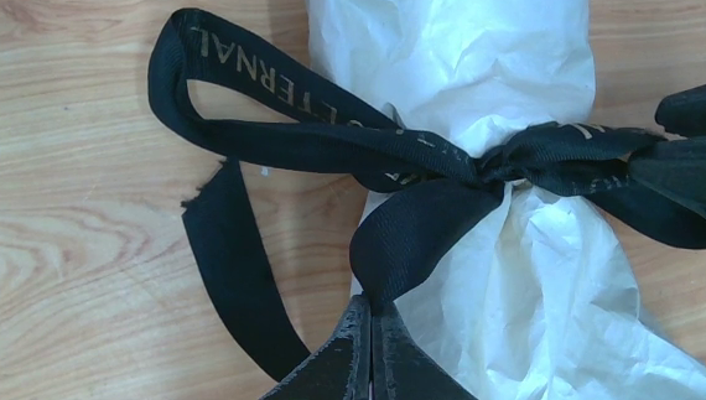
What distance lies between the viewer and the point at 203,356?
0.659 ft

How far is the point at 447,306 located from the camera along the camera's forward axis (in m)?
0.157

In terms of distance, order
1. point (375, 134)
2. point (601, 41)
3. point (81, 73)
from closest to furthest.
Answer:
point (375, 134) < point (81, 73) < point (601, 41)

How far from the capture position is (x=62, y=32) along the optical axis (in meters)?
0.186

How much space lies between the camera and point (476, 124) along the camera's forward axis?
0.568 ft

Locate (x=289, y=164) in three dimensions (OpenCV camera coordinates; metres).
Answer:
(-0.022, -0.012, 0.193)

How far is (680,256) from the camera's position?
9.73 inches

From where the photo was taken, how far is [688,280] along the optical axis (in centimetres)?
24.9

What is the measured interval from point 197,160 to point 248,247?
3.6 centimetres

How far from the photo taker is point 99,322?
0.192 metres

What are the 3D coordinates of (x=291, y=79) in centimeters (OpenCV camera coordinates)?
(-2.1, -4.1, 18.8)

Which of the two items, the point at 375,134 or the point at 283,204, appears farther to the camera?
the point at 283,204

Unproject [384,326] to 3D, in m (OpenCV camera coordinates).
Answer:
(0.007, 0.028, 0.115)

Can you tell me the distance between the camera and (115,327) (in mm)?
194

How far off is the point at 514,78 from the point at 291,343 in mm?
127

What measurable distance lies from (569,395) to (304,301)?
0.341 ft

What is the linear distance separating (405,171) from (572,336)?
8.8 cm

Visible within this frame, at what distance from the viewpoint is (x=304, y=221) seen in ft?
0.679

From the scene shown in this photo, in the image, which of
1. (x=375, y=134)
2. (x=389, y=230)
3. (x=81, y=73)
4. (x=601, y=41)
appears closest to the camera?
(x=389, y=230)

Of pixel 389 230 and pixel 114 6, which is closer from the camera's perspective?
pixel 389 230

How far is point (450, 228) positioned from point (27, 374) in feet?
0.513

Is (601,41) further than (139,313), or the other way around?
(601,41)
